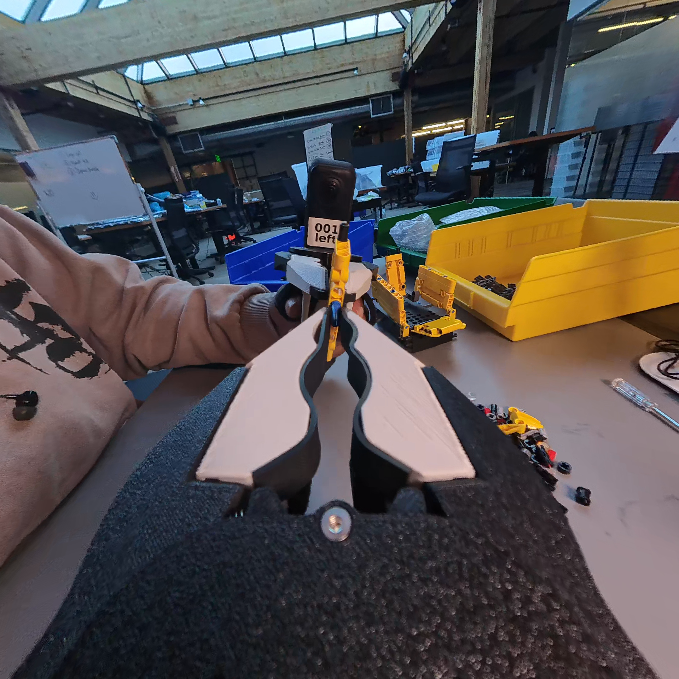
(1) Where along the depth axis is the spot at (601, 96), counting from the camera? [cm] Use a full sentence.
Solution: Looking through the camera, the spot at (601, 96) is about 385 centimeters away.
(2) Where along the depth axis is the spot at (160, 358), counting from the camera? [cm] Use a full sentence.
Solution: Looking through the camera, the spot at (160, 358) is about 37 centimeters away.
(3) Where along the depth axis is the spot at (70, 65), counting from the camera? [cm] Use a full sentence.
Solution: Looking through the camera, the spot at (70, 65) is about 385 centimeters away.
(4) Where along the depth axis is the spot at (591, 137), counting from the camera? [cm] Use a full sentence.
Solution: Looking through the camera, the spot at (591, 137) is about 415 centimeters away.
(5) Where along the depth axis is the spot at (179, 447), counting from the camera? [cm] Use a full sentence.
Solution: Looking through the camera, the spot at (179, 447) is about 7 centimeters away.
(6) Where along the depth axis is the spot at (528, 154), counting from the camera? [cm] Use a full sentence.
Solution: Looking through the camera, the spot at (528, 154) is about 358 centimeters away.
